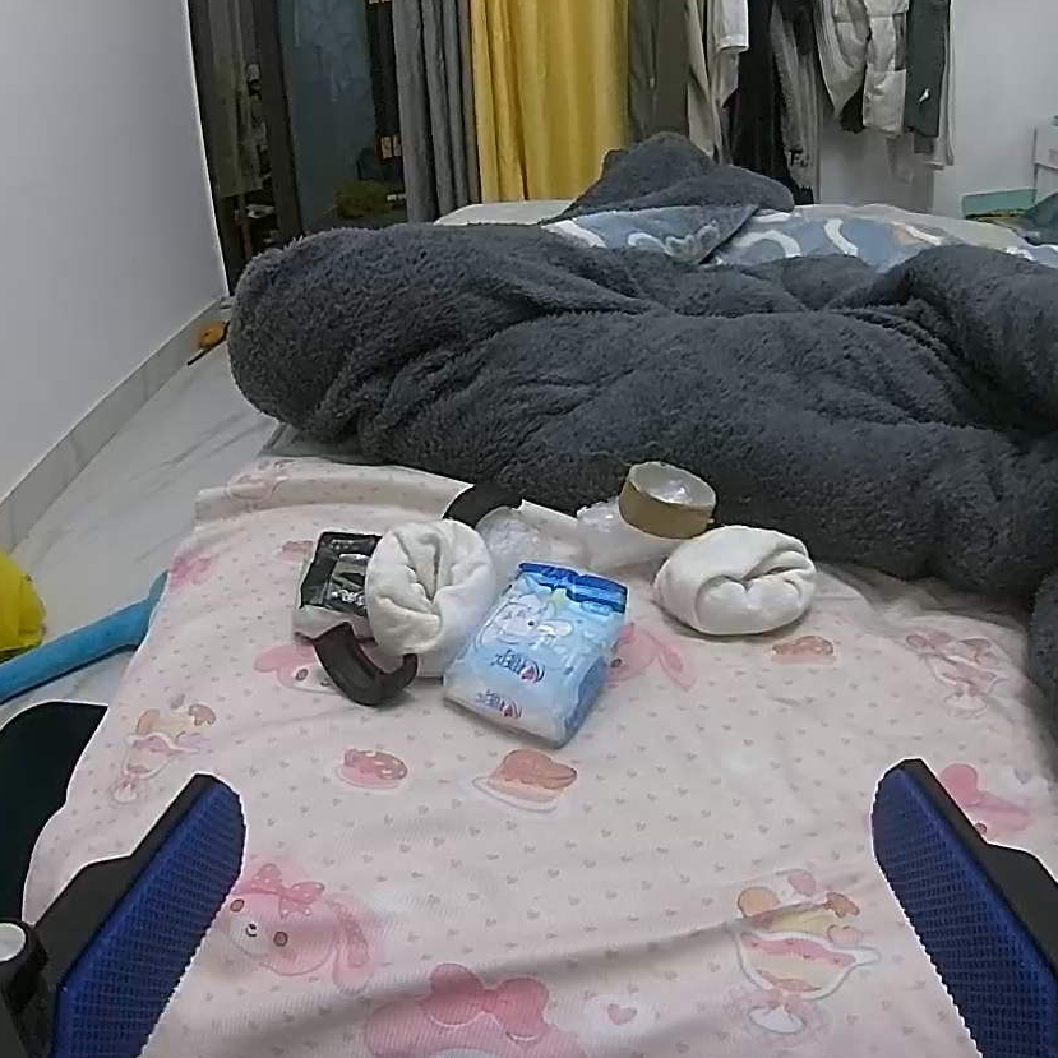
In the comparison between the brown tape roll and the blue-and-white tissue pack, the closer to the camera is the blue-and-white tissue pack.
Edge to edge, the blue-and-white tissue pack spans six centimetres.
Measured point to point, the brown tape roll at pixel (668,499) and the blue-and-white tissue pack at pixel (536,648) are twelve centimetres apart.
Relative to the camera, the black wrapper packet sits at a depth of thirty-seven centimetres.
